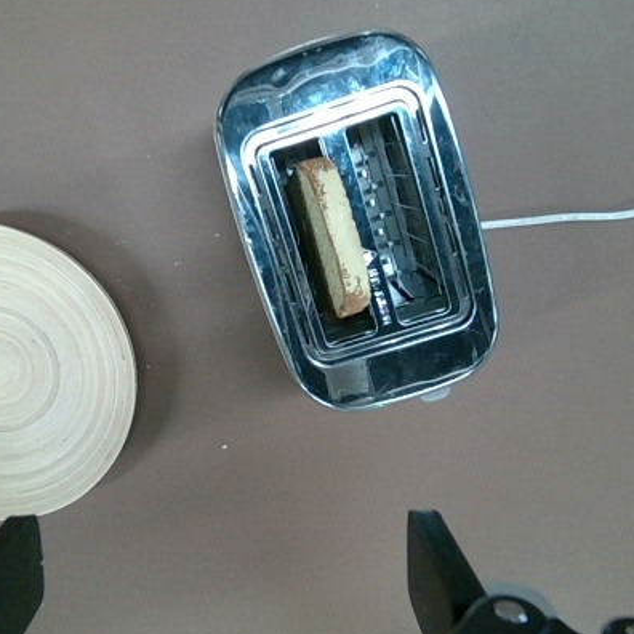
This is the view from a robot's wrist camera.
How far in the gripper's pointing direction does the slice located at (317, 188) lie beyond the fingertips? Answer in inches. A rough figure will do. Reply in plain English. Answer: Along where the gripper points, the separation between its tips and the slice located at (317, 188) is 9 inches.
Measure the sideways offset of the slice located at (317, 188) from the jaws. Answer in inches. A rough figure will do. Reply in plain English. Answer: The side-to-side move that centers the gripper on the slice located at (317, 188) is 2 inches to the right.
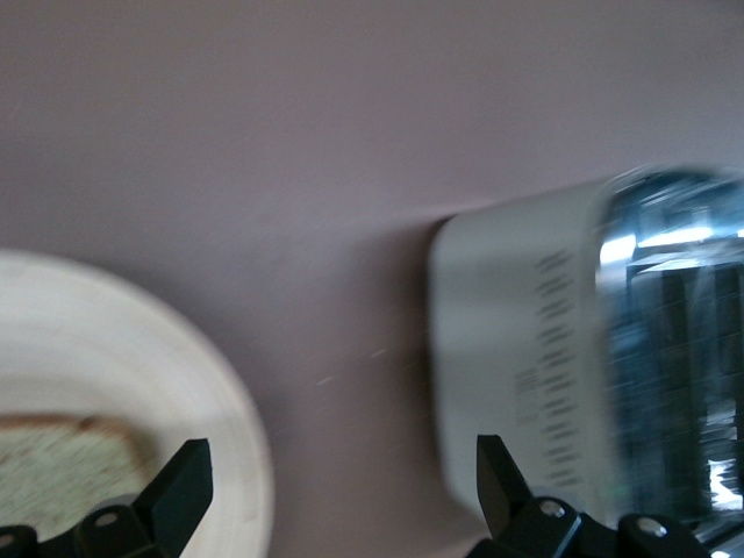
How far in the gripper's pointing direction does the slice located at (63, 464) lie beyond the fingertips? Answer in inches. A rough figure will do. Reply in plain English. Answer: Along where the gripper points, the separation between its tips and the slice located at (63, 464) is 3 inches.
Measure the sideways offset of the plate located at (91, 345) from the jaws. Answer in inches. A rough figure will do. Reply in plain English. Answer: The side-to-side move that centers the gripper on the plate located at (91, 345) is 6 inches to the left.
